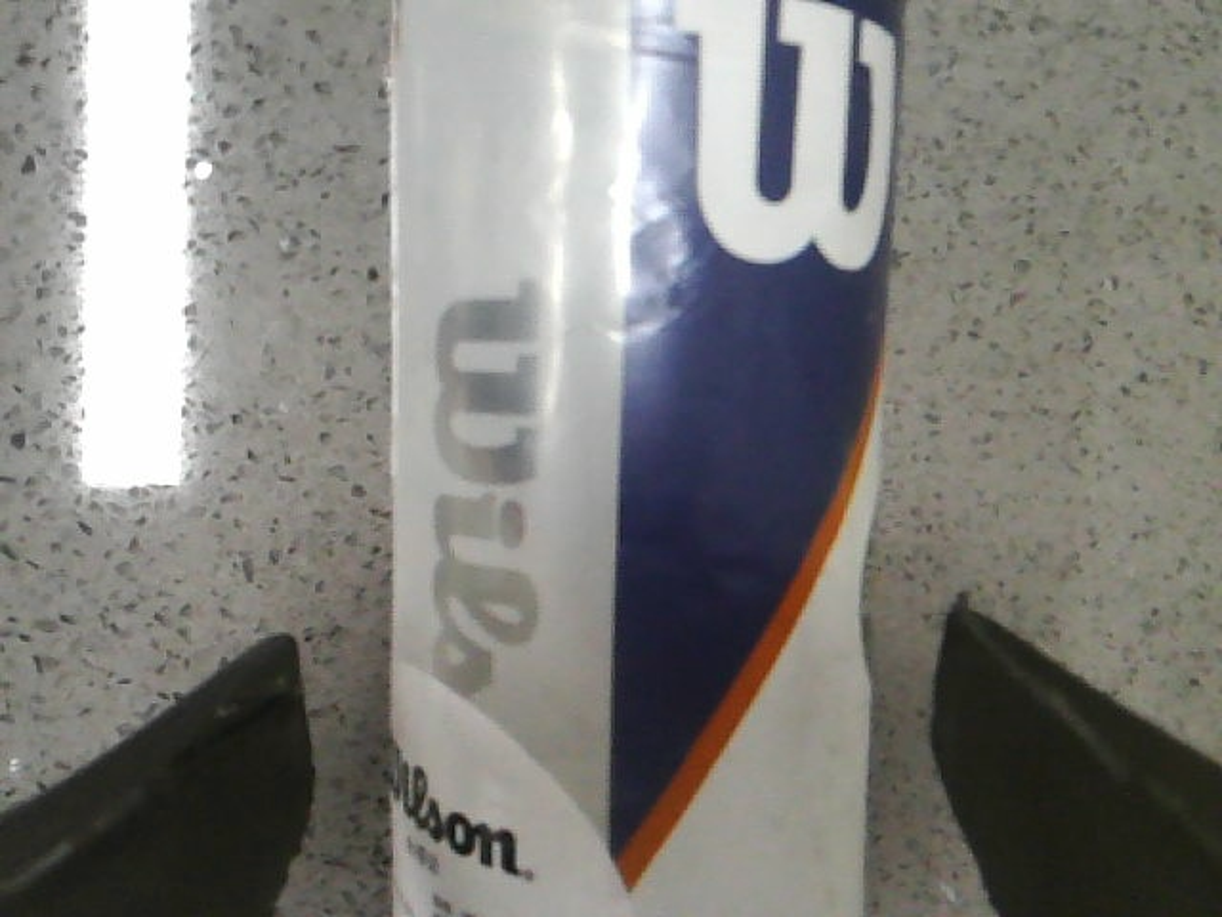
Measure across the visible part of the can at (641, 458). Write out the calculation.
Real size: about 6.1 cm
Endpoints: (392, 458), (875, 458)
Size in pixels = 875 - 392 = 483 px
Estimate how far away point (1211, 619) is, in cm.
22.4
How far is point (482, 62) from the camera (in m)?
0.10
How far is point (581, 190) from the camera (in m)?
0.10
